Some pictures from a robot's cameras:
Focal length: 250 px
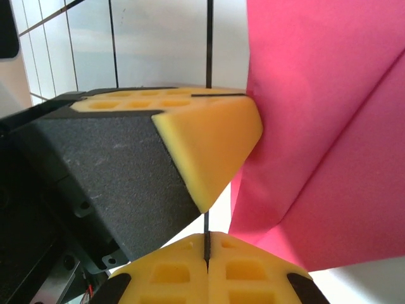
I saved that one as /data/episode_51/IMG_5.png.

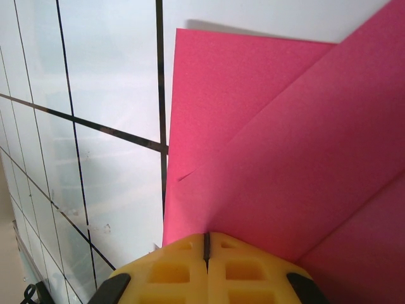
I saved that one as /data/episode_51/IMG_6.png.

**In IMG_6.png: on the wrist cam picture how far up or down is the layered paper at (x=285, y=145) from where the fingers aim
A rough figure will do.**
4 centimeters up

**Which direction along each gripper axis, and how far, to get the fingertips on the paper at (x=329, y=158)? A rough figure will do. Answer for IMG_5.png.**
4 centimeters to the right / 4 centimeters up / 0 centimeters forward

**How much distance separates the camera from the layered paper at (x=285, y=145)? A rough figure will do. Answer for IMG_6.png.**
7 centimeters

